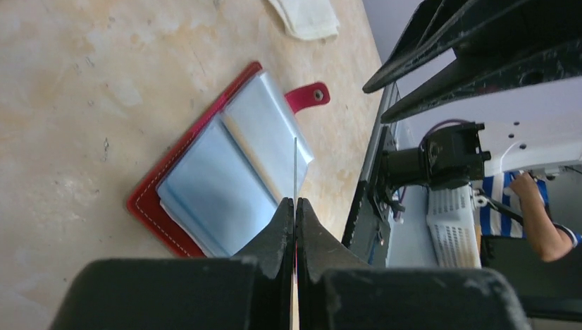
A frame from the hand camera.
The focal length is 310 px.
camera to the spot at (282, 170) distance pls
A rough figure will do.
Around 10 in.
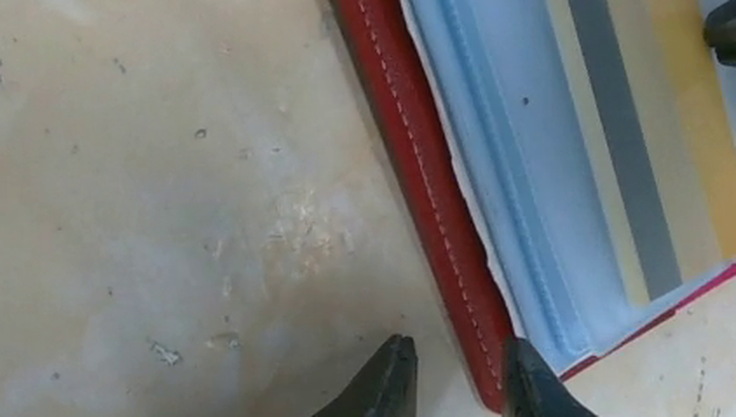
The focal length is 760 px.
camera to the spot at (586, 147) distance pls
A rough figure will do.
Around 6 in.
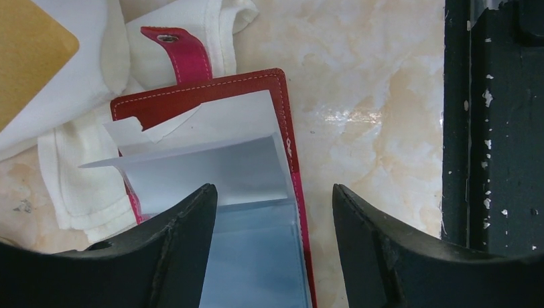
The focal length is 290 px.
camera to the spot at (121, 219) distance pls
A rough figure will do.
Around 7 in.
